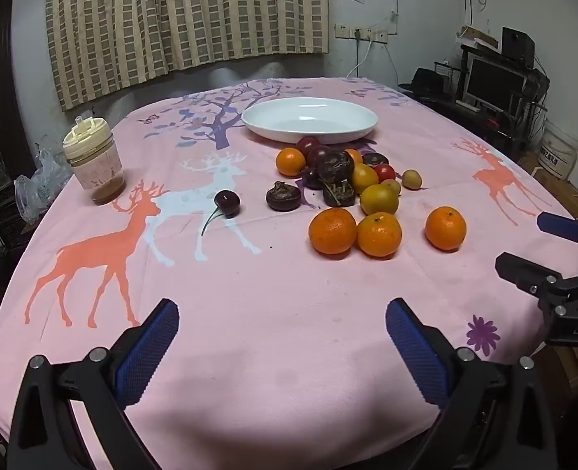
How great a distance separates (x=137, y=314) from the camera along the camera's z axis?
0.182 metres

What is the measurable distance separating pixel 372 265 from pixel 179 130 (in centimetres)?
48.6

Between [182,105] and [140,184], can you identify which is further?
[182,105]

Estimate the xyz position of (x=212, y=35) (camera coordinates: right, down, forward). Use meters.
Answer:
(-0.355, -0.939, 0.875)

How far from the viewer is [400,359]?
5.79 inches

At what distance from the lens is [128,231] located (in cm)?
25.8

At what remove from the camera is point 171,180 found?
331 mm

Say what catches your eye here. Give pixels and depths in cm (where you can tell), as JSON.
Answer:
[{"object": "lidded jar", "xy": [92, 158], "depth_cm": 25.7}, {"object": "lone cherry", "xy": [227, 203], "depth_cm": 25.9}, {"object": "white oval plate", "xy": [351, 132], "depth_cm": 34.8}, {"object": "plastic bag", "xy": [37, 191]}]

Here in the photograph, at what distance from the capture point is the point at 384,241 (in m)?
0.206

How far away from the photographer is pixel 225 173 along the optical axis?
34.0 centimetres

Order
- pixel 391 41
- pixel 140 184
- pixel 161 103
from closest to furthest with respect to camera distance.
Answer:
pixel 140 184 → pixel 161 103 → pixel 391 41

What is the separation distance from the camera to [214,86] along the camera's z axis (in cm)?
107.5

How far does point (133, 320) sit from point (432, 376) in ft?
0.702

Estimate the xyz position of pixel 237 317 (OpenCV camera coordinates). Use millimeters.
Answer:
(-39, 62, 182)

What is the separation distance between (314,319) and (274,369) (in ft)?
0.158

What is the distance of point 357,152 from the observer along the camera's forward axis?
31.0 cm

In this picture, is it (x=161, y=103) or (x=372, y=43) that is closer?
(x=161, y=103)

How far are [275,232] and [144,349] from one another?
0.602 ft
